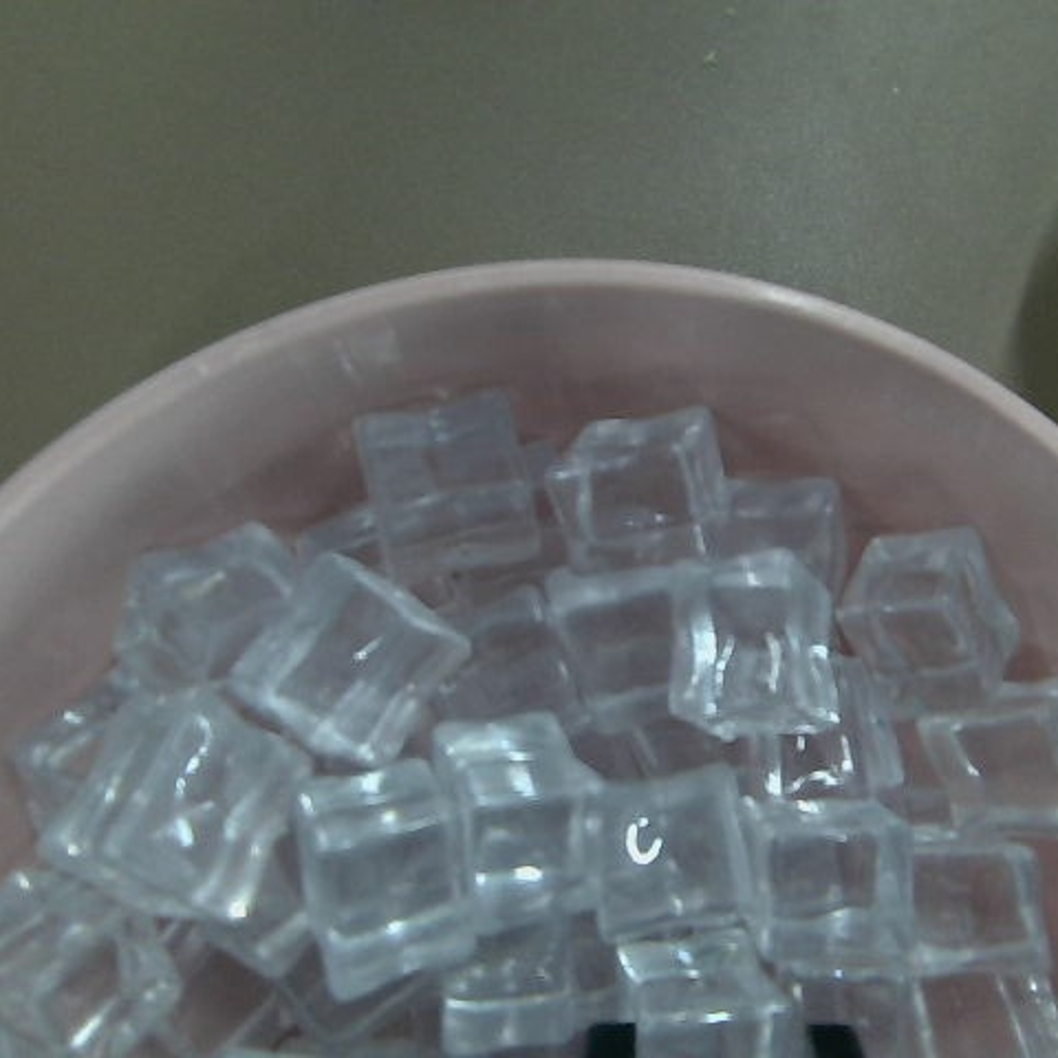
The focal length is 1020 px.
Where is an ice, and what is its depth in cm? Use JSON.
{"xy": [347, 671], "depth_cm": 14.7}
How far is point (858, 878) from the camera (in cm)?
15.8
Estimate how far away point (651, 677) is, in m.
0.160
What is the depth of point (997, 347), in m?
0.244
